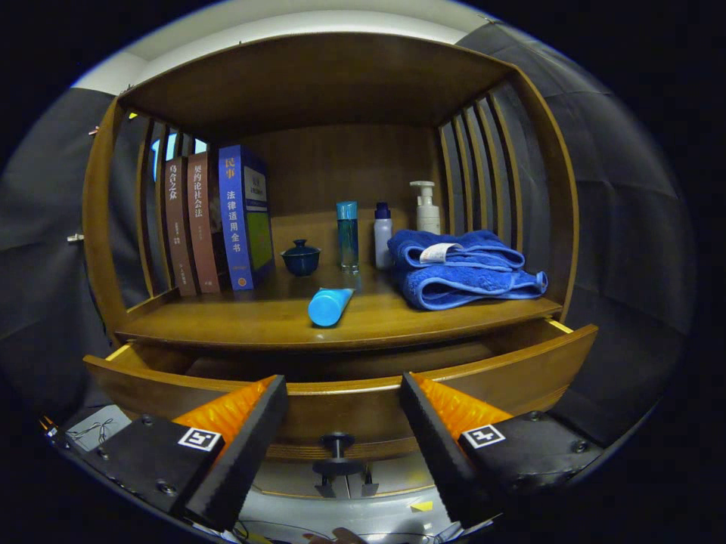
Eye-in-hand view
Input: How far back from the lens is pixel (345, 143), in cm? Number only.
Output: 50
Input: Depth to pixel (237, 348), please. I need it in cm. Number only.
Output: 19
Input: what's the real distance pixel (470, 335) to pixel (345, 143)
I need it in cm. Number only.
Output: 51
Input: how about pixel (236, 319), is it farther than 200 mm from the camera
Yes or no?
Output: yes
